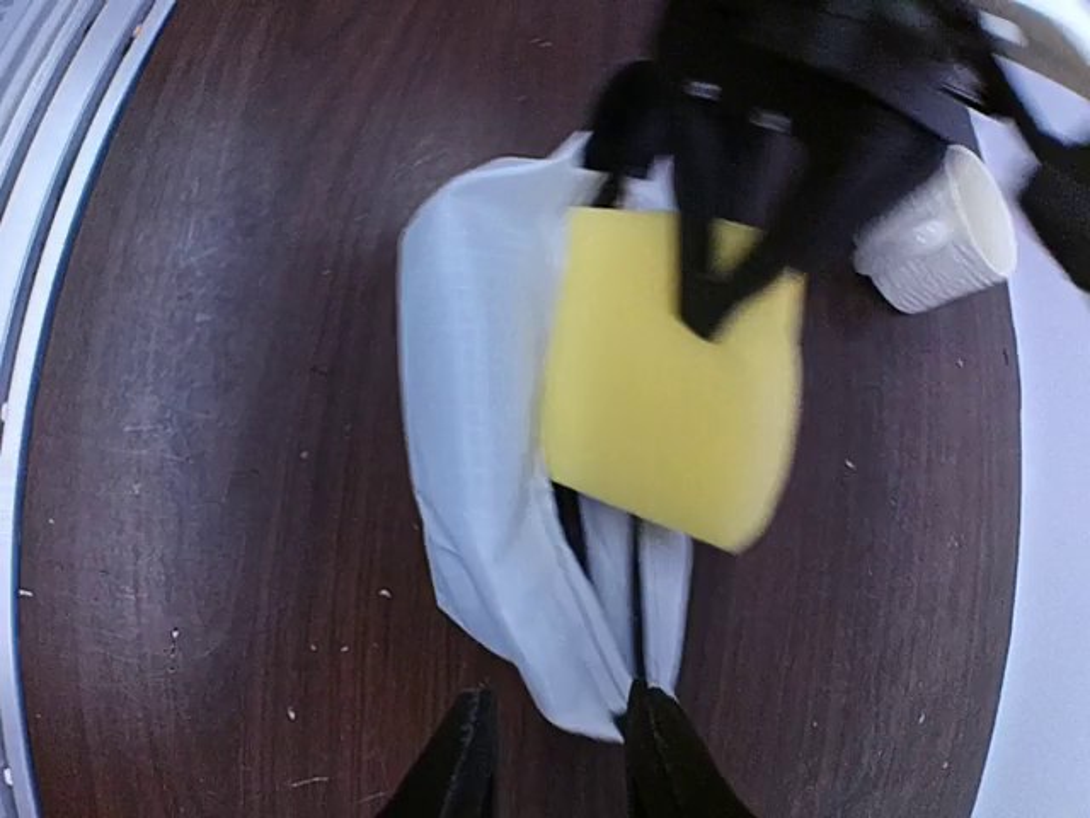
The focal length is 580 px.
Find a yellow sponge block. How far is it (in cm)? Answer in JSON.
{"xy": [668, 425], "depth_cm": 15.4}
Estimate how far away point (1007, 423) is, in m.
0.415
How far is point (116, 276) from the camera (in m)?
0.182
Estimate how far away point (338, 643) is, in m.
0.200
